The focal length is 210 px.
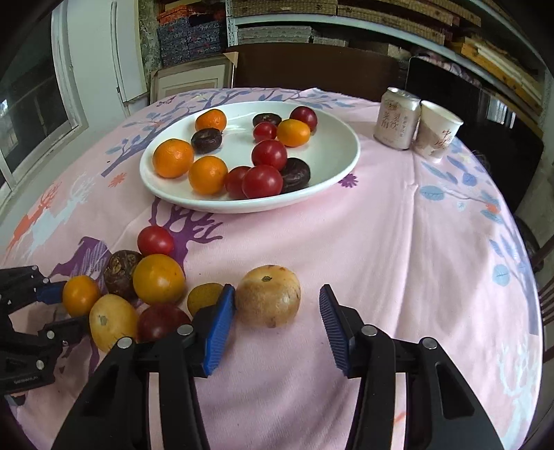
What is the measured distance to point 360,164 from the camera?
0.24 m

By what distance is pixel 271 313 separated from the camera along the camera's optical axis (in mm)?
105

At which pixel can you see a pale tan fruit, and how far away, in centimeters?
[268, 296], 10.6 centimeters

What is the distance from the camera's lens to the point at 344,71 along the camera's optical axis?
29.28 inches

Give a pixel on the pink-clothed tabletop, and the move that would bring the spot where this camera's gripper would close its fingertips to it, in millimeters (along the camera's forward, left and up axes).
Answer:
[398,242], offset (35, -103, 31)

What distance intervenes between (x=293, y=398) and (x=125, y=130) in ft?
1.82

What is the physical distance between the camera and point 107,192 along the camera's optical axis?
216 mm

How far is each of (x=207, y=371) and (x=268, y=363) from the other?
6.0 centimetres

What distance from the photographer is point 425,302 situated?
12.7 cm

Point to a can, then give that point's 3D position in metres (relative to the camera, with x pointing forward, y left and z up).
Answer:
(396, 119), at (0.238, -0.170, 0.166)

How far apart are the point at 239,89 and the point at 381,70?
2.384 ft

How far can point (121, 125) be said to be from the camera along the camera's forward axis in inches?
14.96

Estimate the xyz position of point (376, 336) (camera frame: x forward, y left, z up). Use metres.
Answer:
(0.072, -0.039, -0.040)

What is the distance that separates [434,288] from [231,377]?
160 millimetres

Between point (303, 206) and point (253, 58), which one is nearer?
point (303, 206)

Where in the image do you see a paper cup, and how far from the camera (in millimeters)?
(436, 132), 215 millimeters

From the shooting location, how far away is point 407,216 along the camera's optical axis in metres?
0.18

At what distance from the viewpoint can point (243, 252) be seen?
16.1 centimetres

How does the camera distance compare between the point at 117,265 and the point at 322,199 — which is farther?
the point at 322,199

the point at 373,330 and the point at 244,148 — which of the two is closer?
the point at 373,330

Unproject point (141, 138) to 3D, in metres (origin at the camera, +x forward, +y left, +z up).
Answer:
(0.313, 0.261, 0.185)
